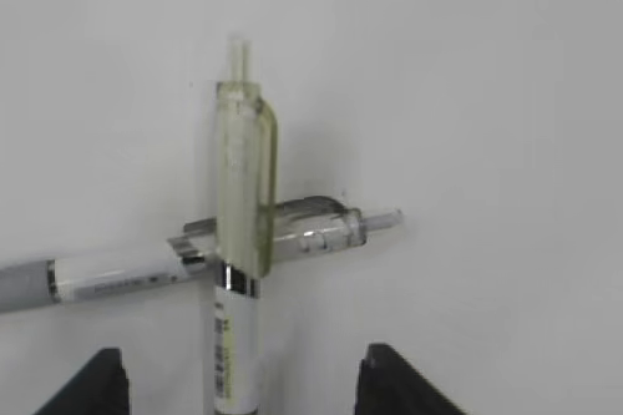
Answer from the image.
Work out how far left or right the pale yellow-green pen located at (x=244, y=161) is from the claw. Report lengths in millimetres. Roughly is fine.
right: 2
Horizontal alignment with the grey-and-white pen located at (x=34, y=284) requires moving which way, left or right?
left
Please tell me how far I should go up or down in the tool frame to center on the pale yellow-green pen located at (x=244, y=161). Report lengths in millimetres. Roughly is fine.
up: 28
